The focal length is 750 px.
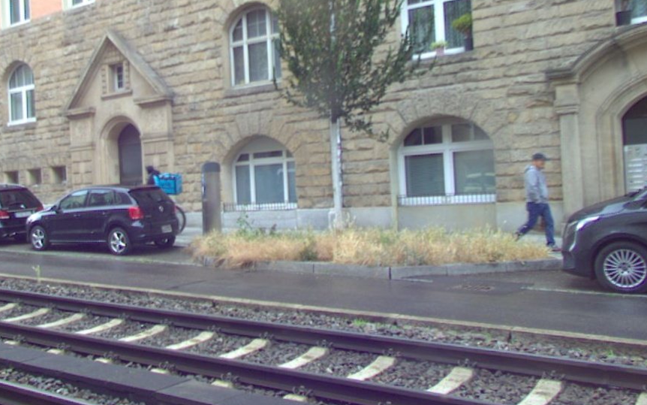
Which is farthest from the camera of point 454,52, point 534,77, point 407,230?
point 454,52

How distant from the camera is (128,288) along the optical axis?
10.5 m

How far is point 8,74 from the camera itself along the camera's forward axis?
23.5 meters

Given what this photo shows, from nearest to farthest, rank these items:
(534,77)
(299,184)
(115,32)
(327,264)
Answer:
(327,264) < (534,77) < (299,184) < (115,32)

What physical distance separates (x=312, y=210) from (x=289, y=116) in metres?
2.27

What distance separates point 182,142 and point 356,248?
8736mm

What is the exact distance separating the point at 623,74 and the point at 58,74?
15.3 m

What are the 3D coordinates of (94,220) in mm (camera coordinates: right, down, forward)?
(-4789, 381, 15217)

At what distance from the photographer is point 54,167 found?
2238cm

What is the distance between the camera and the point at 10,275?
1202 centimetres

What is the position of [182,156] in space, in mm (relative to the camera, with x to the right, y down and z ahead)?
(-3787, -1200, 19856)

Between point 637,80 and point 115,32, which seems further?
point 115,32

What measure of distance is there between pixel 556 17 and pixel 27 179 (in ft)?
52.9

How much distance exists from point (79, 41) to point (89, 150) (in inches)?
129

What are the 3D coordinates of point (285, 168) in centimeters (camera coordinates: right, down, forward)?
(-99, -81, 1887)

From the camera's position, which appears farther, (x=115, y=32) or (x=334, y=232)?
(x=115, y=32)

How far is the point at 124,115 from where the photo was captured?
20.7m

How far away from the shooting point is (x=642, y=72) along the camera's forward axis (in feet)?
48.3

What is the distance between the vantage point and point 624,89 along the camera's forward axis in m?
14.8

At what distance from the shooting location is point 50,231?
15717mm

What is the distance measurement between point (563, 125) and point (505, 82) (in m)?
1.38

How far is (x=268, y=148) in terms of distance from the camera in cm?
1911

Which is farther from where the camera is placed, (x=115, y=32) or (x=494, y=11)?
(x=115, y=32)
